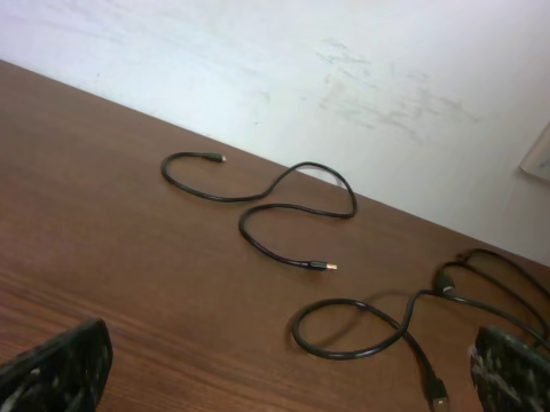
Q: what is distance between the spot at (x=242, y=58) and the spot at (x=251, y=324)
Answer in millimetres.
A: 411 millimetres
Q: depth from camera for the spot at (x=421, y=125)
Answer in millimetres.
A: 569 millimetres
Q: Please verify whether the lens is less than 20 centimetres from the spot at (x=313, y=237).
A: no
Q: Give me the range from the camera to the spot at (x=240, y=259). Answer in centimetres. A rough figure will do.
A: 39 centimetres
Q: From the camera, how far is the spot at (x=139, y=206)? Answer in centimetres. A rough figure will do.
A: 41 centimetres
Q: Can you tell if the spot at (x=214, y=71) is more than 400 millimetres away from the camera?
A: yes
